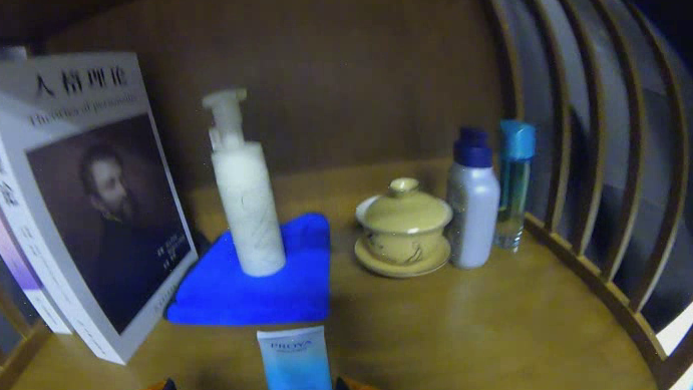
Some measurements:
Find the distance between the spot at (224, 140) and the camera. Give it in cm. Approximately 23.6 centimeters.
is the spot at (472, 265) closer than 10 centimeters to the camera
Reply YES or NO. NO.
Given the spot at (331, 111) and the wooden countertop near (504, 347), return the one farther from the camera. The spot at (331, 111).
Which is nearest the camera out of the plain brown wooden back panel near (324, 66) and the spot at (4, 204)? The spot at (4, 204).
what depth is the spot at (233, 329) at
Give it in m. Approximately 0.222 meters.
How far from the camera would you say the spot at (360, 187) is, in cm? Approximately 37.8 centimeters.
